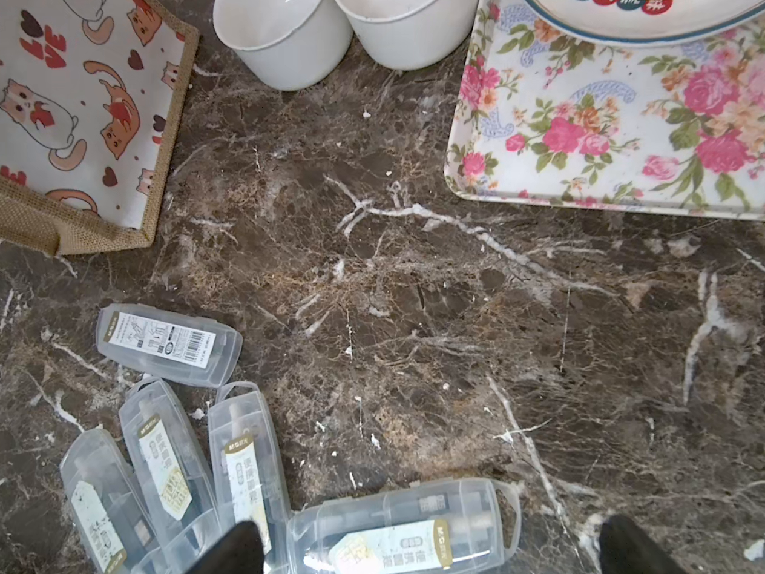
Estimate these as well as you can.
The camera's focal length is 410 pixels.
> gripper cam: up or down to line up with the end case near x=400, y=545?
down
> How far to the side of the end effector does the end case near x=400, y=545 lie (cm)? Leave out the unit. Positive means right.
-1.8
> Depth reading at the end case near x=400, y=545 (cm)? Leave out the unit.
22.7
